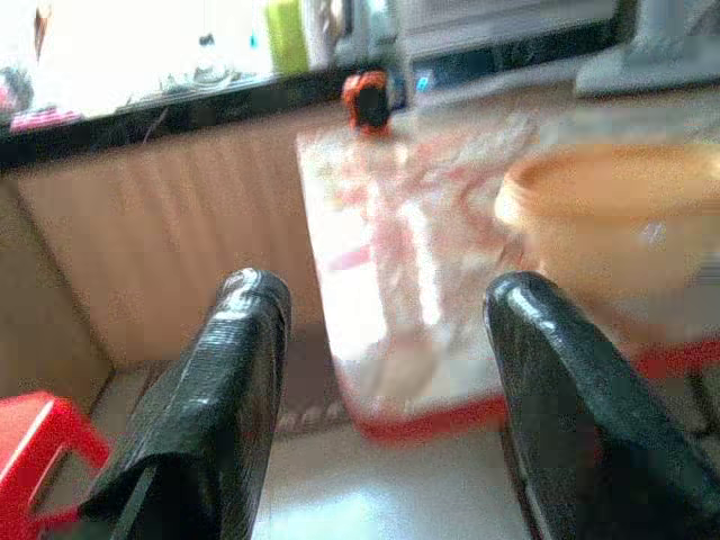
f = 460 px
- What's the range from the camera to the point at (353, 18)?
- approximately 983 mm
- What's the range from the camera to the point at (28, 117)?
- approximately 1113 mm
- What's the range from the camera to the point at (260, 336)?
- approximately 75 mm
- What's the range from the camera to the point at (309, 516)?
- approximately 908 mm
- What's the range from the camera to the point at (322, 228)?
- approximately 409 mm
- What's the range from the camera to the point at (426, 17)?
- approximately 882 mm
